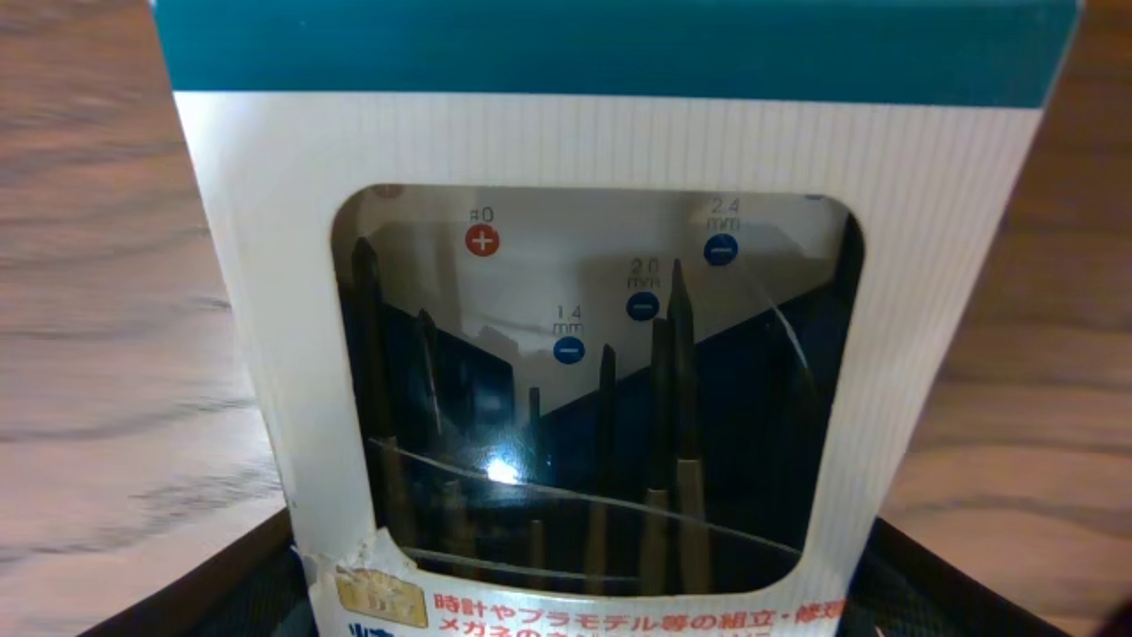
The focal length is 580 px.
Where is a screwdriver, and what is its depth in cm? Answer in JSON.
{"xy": [363, 262], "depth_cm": 6.4}
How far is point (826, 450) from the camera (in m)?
0.062
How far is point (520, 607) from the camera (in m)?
0.071
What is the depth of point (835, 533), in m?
0.067
